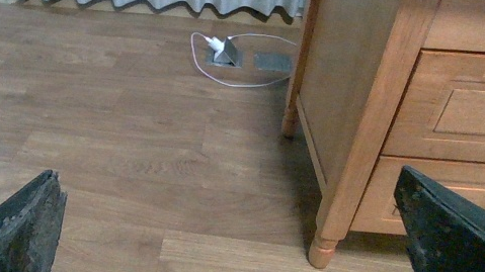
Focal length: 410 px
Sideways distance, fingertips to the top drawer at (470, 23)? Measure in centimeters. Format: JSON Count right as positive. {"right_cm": 28.3}
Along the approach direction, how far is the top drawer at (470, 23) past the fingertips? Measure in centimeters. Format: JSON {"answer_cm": 31.8}
